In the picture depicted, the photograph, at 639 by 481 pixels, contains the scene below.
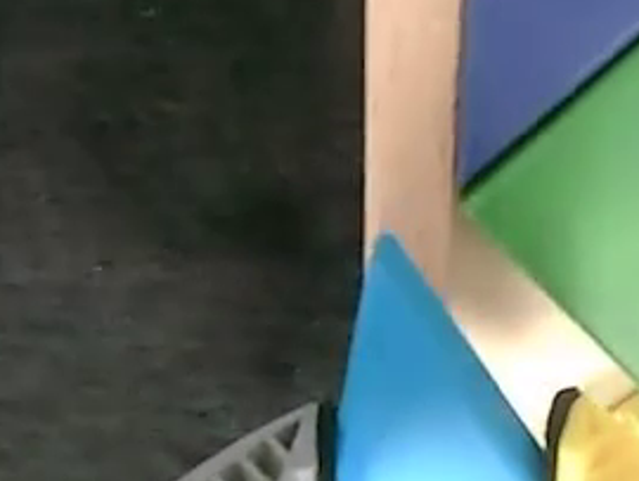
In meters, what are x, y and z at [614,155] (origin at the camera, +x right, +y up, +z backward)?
(0.032, 0.009, -0.115)

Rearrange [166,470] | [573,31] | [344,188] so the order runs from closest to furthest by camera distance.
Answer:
[573,31] → [344,188] → [166,470]

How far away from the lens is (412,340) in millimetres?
114

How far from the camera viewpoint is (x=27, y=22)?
12.5cm

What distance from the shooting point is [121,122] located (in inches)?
5.07

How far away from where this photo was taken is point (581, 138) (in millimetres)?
115

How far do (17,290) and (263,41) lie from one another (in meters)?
0.05

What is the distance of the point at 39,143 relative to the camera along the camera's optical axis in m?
0.13

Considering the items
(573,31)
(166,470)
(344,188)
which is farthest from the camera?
(166,470)

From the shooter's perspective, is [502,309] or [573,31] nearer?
[573,31]

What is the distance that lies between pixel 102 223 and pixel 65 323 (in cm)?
1.6

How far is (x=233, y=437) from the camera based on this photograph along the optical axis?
0.478 ft

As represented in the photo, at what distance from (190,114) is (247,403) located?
40 millimetres

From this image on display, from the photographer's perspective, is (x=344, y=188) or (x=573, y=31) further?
(x=344, y=188)

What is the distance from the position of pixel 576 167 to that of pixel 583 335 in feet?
0.08

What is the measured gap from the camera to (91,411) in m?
0.15

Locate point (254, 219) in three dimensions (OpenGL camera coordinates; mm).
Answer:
(-8, 3, -132)

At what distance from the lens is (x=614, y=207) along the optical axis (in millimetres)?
118

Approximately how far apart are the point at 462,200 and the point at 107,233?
0.04 meters

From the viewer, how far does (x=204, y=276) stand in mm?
136

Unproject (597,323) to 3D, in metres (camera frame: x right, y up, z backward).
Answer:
(0.033, -0.010, -0.124)

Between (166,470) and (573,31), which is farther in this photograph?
(166,470)

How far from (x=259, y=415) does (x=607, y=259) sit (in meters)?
0.05
